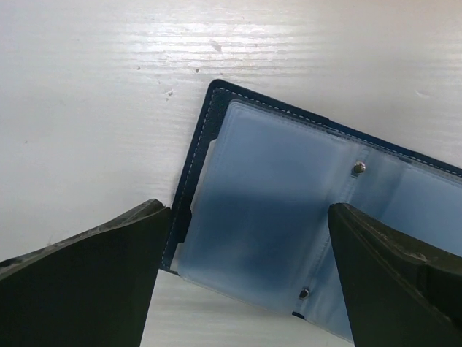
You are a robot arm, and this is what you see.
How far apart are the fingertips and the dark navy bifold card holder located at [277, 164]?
approx 26 mm
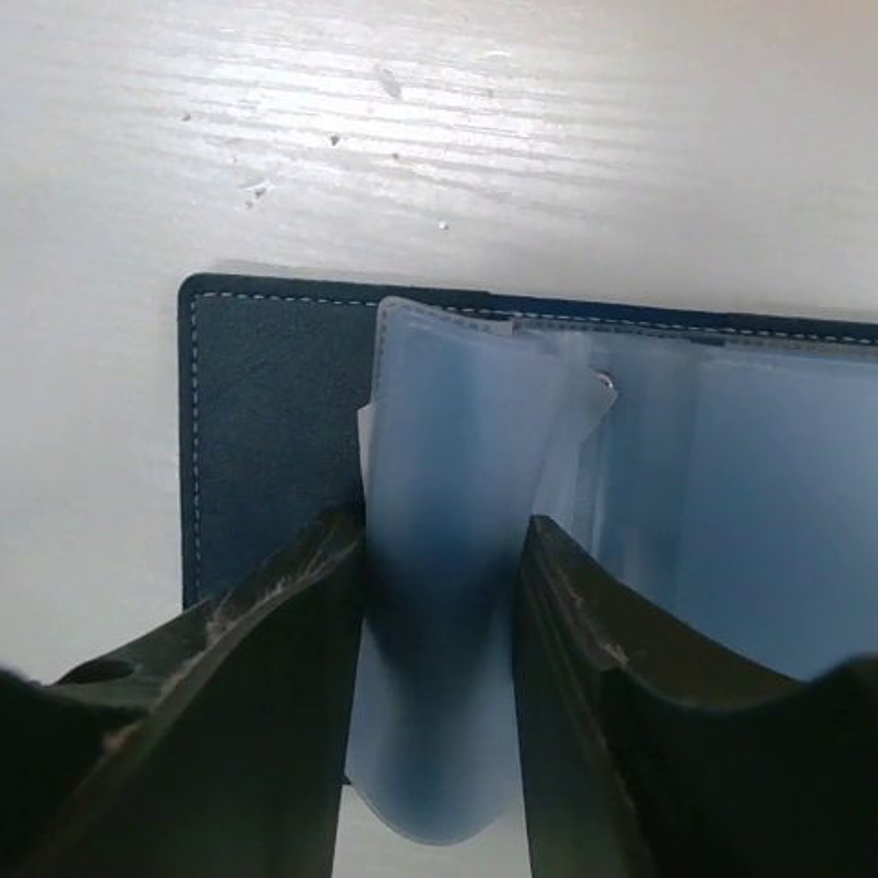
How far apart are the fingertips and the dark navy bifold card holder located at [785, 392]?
approx 68 mm
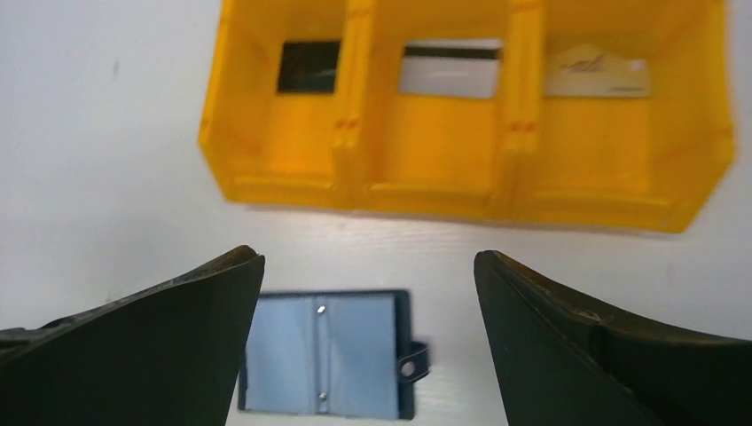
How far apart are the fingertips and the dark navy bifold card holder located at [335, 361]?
approx 210 mm
